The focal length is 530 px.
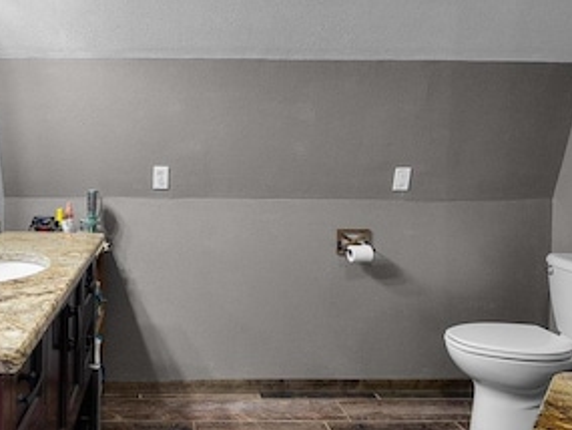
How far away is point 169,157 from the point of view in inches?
92.2

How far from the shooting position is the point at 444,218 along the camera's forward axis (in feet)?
9.05

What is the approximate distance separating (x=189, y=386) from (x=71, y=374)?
3.47 feet

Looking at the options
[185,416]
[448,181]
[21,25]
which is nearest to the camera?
[21,25]

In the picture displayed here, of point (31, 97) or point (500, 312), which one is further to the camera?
point (500, 312)

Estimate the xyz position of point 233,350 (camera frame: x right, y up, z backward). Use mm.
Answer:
(-276, -634, -2570)

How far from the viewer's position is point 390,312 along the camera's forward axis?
2745 mm

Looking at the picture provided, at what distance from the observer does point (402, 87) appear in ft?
7.98

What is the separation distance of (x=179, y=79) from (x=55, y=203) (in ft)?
2.71

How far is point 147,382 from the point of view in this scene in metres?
2.48

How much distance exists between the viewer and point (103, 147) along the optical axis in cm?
224

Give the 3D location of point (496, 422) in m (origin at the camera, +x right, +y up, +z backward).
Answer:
(0.75, -0.78, -2.34)

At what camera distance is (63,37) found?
1.93 metres

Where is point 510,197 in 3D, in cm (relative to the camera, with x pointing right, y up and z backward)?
(101, 10, -283)

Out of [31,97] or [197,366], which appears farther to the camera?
[197,366]

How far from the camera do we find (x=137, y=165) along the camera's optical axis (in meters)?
2.32

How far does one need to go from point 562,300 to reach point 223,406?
4.82 feet

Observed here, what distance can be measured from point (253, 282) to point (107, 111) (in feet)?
3.45

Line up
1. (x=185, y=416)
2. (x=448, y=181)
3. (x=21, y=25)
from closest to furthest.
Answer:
(x=21, y=25), (x=185, y=416), (x=448, y=181)

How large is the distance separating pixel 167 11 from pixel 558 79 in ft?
5.74

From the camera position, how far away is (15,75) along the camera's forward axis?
2.02m

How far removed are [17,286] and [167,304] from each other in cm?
133

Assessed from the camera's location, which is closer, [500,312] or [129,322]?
[129,322]
